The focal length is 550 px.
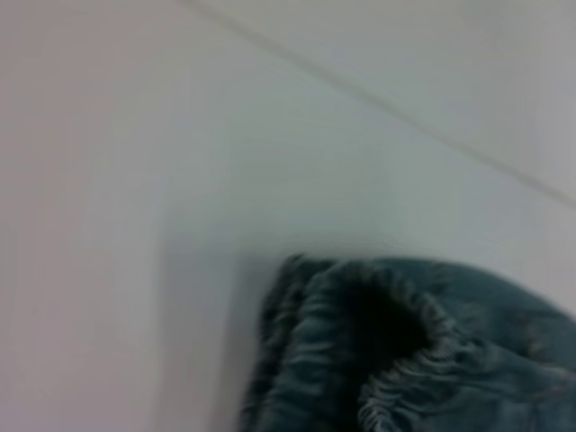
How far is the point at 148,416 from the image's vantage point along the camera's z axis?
7.34 inches

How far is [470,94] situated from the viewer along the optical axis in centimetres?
41.3

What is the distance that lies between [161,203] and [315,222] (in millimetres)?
79

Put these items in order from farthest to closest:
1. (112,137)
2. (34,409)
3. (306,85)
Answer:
1. (306,85)
2. (112,137)
3. (34,409)

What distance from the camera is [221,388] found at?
20.5cm

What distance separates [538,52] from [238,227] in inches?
16.54

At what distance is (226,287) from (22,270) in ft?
0.250

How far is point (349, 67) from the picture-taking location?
34.2 cm

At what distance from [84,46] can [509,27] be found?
0.418 meters

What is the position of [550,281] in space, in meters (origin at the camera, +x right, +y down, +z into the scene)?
(0.175, 0.041, 0.361)

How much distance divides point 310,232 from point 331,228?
0.014 metres

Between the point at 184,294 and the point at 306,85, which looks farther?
the point at 306,85

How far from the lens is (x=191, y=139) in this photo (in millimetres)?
248

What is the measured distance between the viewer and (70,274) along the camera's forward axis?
0.632 ft

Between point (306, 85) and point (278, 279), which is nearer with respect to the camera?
point (278, 279)

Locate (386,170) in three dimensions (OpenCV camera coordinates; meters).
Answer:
(0.060, -0.028, 0.317)

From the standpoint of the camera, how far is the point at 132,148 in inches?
9.02

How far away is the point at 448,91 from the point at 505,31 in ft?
0.516

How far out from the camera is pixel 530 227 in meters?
0.377

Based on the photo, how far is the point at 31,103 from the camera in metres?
0.214

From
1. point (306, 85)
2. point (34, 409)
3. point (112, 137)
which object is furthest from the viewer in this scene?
point (306, 85)

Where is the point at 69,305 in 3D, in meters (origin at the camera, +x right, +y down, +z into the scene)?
(-0.072, 0.030, 0.188)

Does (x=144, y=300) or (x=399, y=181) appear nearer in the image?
(x=144, y=300)
